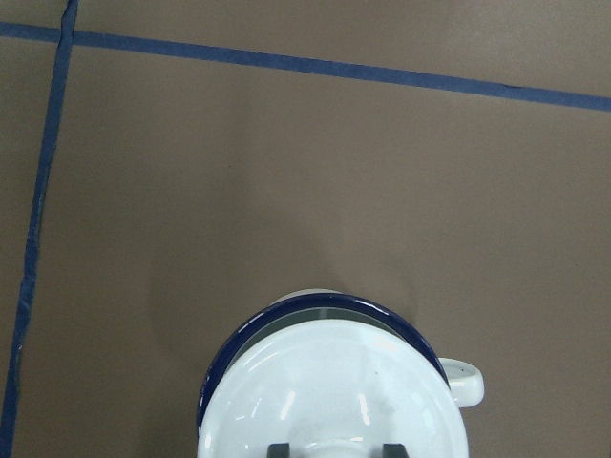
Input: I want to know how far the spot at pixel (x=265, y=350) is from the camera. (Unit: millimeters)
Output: approx. 173 mm
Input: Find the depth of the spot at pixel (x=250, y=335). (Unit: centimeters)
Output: approx. 20.6 cm
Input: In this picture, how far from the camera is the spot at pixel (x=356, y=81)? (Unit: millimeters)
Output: approx. 298 mm
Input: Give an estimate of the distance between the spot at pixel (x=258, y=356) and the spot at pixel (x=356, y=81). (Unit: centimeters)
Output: approx. 20.2 cm
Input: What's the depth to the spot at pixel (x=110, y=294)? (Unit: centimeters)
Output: approx. 29.0 cm
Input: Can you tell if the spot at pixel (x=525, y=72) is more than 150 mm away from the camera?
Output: yes
